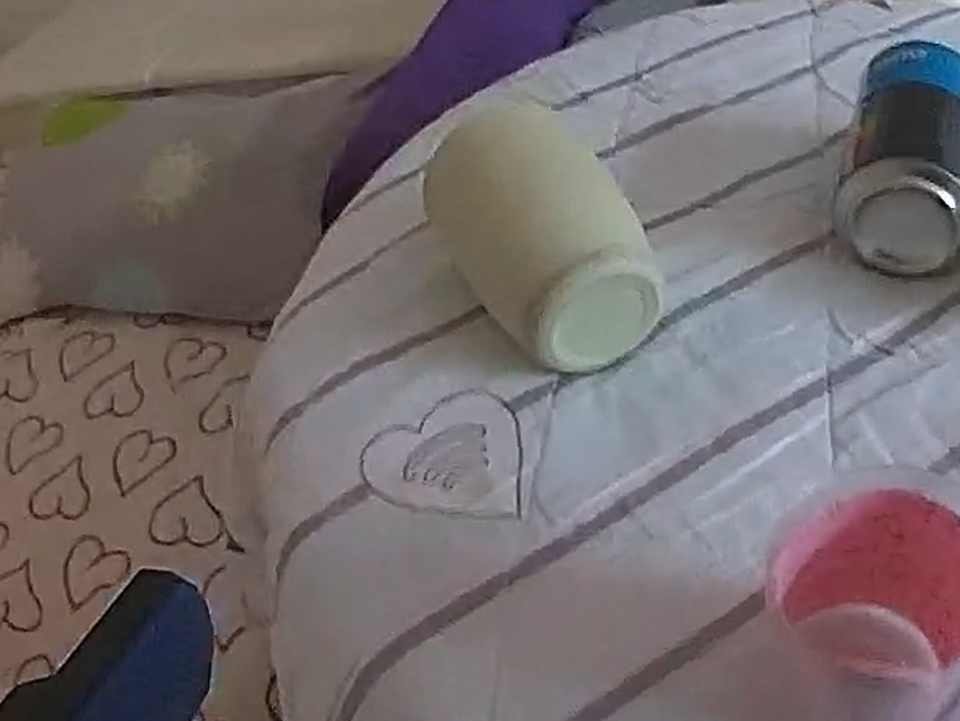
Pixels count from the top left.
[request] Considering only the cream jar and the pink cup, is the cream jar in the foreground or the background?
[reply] The background.
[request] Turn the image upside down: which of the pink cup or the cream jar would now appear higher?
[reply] The pink cup.
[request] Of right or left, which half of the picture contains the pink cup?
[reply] Right.
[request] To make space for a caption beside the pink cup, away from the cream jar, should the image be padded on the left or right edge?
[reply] Right.
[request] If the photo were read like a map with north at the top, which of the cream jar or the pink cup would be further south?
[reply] The pink cup.
